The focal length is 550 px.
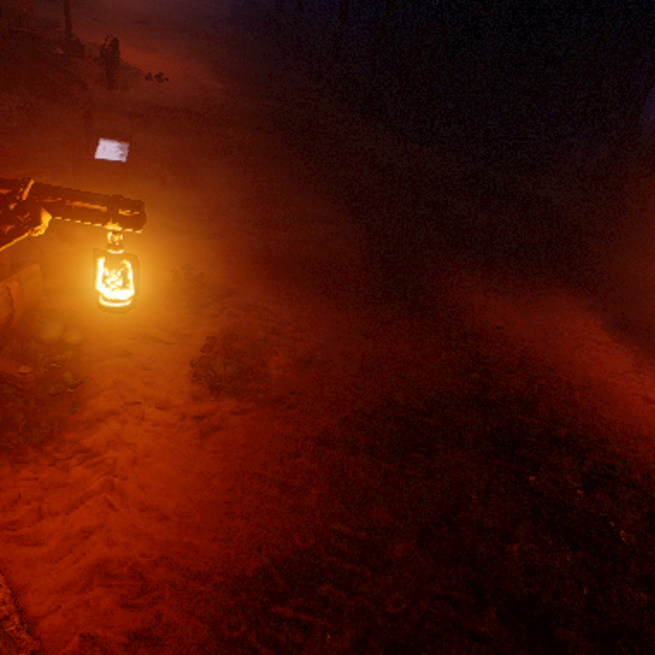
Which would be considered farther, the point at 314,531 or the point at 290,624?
the point at 314,531

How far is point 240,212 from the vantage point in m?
10.3

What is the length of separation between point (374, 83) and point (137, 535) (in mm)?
15608

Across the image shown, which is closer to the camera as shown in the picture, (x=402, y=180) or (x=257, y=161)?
(x=257, y=161)

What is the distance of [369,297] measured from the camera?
8.84 meters

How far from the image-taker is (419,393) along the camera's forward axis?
7188mm

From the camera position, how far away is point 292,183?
39.1 feet

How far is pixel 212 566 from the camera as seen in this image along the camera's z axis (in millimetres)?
4811

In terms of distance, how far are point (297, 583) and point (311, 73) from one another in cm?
1916

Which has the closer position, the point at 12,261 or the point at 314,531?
the point at 314,531

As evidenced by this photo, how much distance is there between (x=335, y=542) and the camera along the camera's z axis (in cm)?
521

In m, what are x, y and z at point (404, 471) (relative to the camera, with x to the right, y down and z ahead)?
(0.86, 1.59, 6.05)

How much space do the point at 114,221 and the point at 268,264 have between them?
5.85m

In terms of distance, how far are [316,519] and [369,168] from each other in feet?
33.5

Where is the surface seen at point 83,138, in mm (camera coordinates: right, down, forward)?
(-4914, -3823, 11497)

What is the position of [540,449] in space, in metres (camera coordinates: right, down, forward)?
(2.69, 1.53, 6.78)

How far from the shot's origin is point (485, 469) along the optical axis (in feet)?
20.8

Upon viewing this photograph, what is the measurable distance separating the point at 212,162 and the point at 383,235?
4062 millimetres

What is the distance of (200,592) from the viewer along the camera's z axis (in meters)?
4.61

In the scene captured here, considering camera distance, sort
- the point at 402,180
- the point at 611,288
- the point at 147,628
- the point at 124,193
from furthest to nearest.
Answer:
1. the point at 402,180
2. the point at 611,288
3. the point at 124,193
4. the point at 147,628

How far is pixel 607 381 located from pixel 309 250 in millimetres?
5297

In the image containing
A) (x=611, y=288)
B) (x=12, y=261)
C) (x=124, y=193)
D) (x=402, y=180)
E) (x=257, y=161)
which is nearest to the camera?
(x=12, y=261)

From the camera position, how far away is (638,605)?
207 inches
